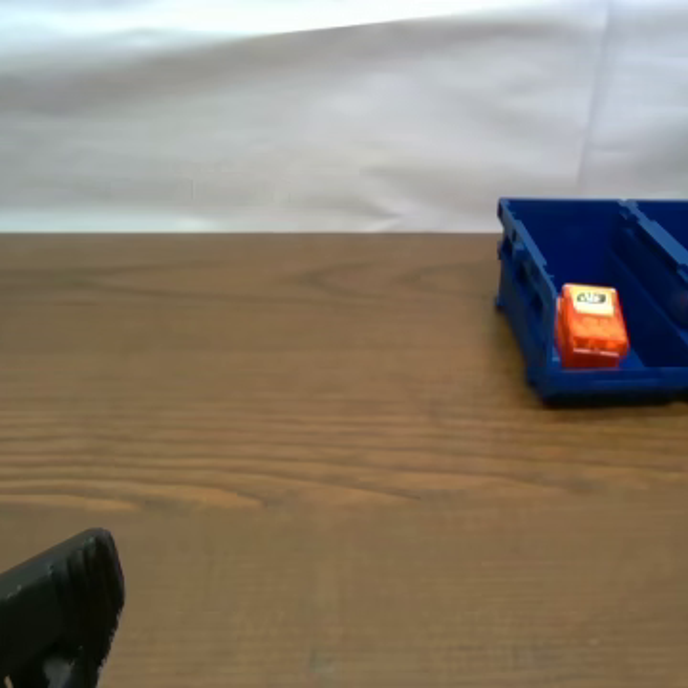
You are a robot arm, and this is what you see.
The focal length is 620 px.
Input: How much distance separates the camera from the tray at (x=679, y=364)?
Output: 382 mm or so.
Input: teleop check: sideways distance from claw to the tray at (x=679, y=364)?
Output: 151 mm to the right, approximately.
